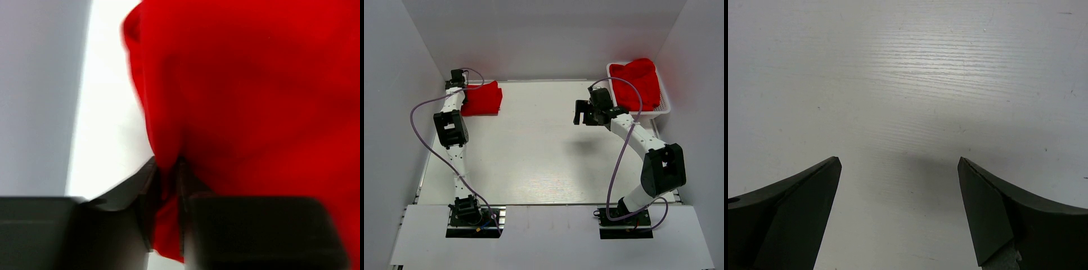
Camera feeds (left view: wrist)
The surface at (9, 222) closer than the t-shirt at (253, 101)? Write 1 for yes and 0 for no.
1

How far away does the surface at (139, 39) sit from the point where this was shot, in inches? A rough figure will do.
Around 5 in

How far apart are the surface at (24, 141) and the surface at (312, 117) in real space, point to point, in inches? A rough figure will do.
Around 8 in

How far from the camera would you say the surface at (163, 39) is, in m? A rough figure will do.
Around 0.12 m

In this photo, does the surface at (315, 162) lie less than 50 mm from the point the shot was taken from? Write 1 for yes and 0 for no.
0

